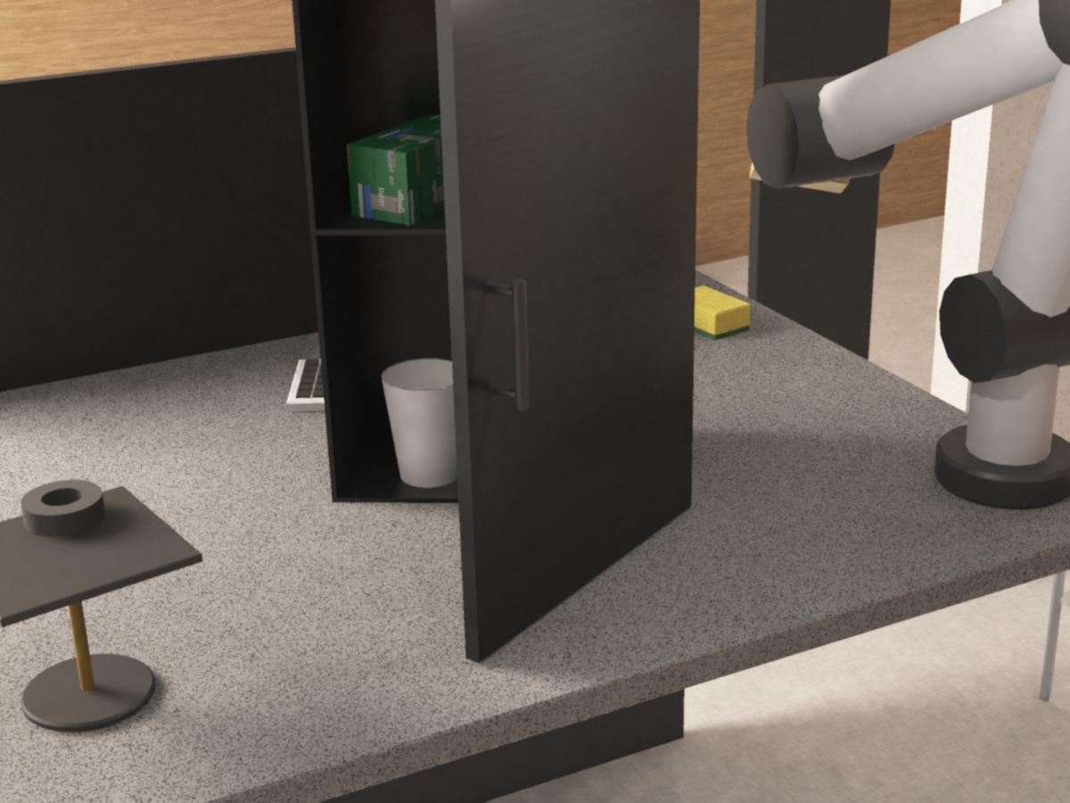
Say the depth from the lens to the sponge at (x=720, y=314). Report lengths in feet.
That's 6.6 ft.
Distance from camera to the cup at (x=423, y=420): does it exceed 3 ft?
Yes.
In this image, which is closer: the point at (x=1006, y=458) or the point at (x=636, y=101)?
The point at (x=636, y=101) is closer to the camera.
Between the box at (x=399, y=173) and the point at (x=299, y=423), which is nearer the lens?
Should be the box at (x=399, y=173).
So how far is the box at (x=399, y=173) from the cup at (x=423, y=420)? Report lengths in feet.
roughly 0.8 ft
